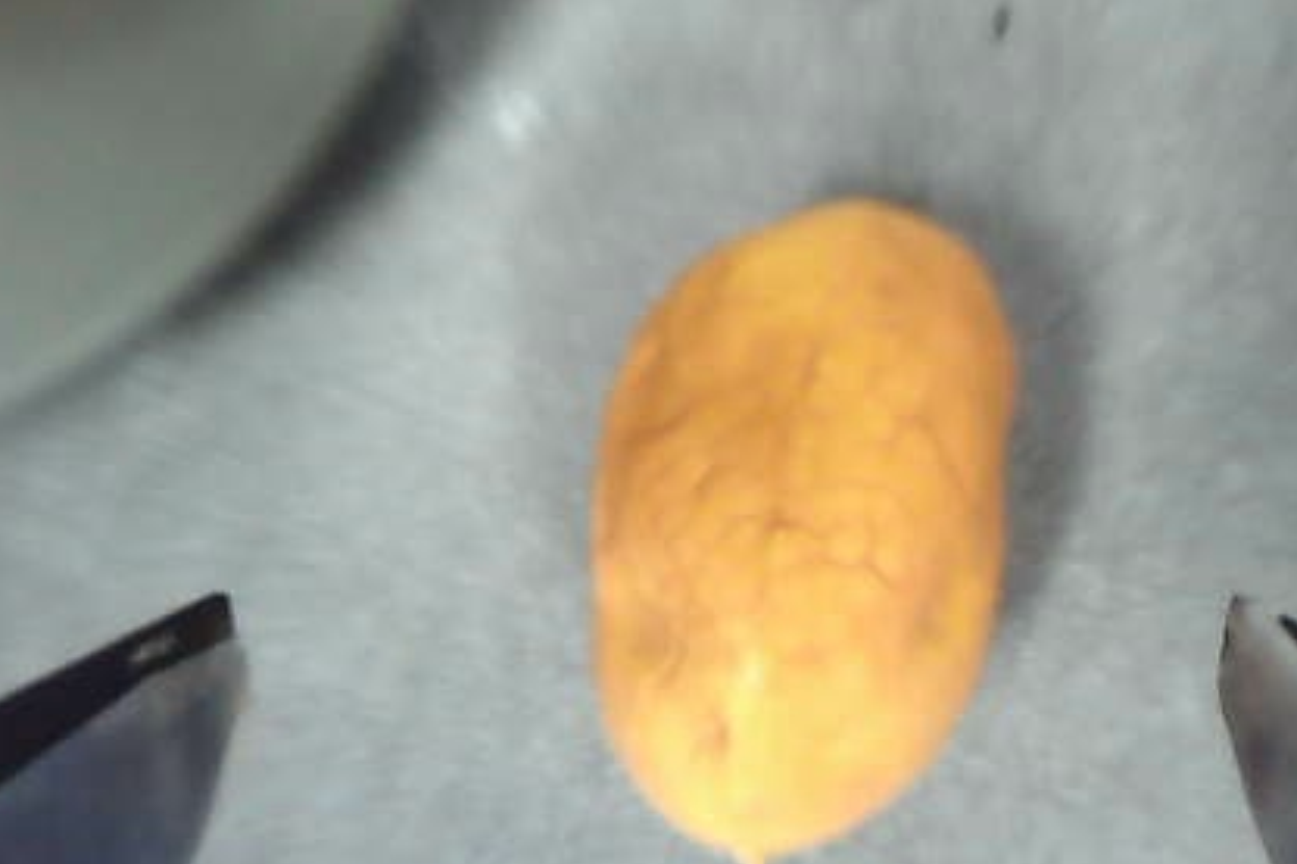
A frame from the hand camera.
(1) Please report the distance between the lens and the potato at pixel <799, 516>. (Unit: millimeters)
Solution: 178 millimeters
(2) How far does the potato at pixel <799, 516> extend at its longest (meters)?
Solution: 0.088 meters
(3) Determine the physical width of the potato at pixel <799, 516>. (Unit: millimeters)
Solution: 56 millimeters
